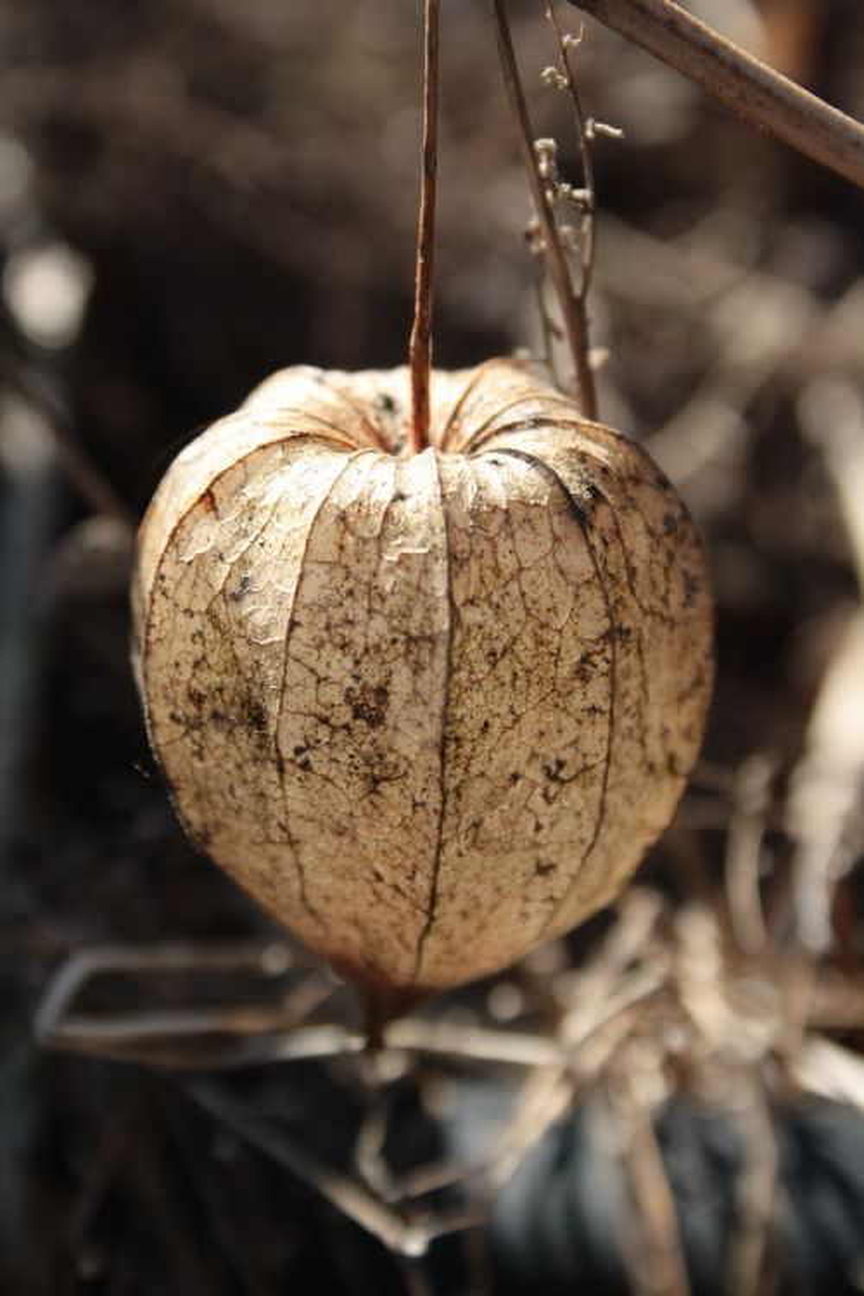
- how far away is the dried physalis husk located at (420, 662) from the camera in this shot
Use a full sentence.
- The camera sees the dried physalis husk located at (420, 662) at a depth of 11.9 cm.
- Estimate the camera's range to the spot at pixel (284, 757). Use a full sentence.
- The distance between the lens and the spot at pixel (284, 757) is 12.2 cm.
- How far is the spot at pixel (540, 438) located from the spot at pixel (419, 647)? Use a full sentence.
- Going straight from the spot at pixel (540, 438) to the spot at pixel (419, 647) covers 1.6 cm.
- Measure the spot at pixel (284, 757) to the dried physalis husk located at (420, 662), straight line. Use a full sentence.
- A straight line from the spot at pixel (284, 757) to the dried physalis husk located at (420, 662) would be 1.0 cm long.
